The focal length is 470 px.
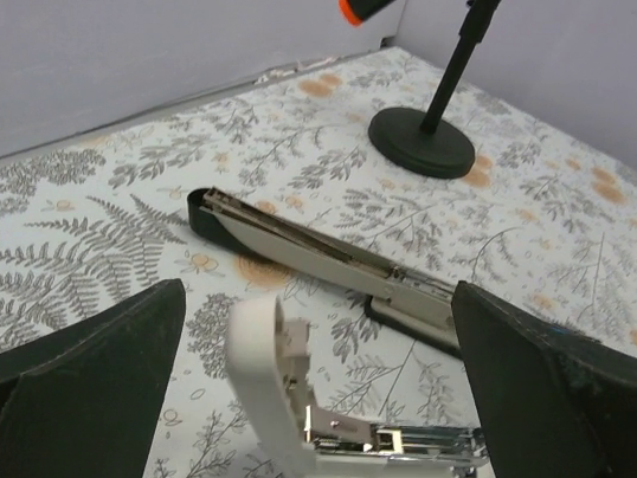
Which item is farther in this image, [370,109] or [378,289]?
[370,109]

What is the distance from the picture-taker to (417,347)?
0.292 metres

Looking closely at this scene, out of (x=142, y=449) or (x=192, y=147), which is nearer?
(x=142, y=449)

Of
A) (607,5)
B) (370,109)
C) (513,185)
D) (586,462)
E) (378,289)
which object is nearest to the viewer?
(586,462)

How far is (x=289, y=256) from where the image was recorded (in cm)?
30.1

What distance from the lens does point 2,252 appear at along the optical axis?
10.62 inches

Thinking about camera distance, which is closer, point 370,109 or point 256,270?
point 256,270

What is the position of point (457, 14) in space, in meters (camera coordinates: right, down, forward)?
(0.210, -0.338, 0.690)

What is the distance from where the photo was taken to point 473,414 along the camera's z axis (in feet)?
0.872

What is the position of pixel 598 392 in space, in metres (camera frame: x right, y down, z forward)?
(0.044, 0.024, 0.072)

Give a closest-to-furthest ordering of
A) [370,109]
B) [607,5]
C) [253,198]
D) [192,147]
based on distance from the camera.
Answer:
[253,198] → [192,147] → [370,109] → [607,5]

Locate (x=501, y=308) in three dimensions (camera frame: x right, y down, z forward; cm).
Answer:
(4.6, 1.7, 11.5)

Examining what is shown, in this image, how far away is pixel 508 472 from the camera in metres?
0.107

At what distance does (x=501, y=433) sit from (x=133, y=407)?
8.9 cm

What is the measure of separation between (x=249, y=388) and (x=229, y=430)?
3.96 inches

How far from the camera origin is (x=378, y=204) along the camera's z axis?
1.295 feet

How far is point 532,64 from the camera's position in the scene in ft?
2.155

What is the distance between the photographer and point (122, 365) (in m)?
0.105

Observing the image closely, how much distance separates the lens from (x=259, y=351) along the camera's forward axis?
13.5cm

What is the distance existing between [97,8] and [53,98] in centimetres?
7.8

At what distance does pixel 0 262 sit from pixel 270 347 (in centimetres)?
21.3

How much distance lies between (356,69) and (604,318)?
0.417 m

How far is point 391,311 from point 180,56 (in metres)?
0.322
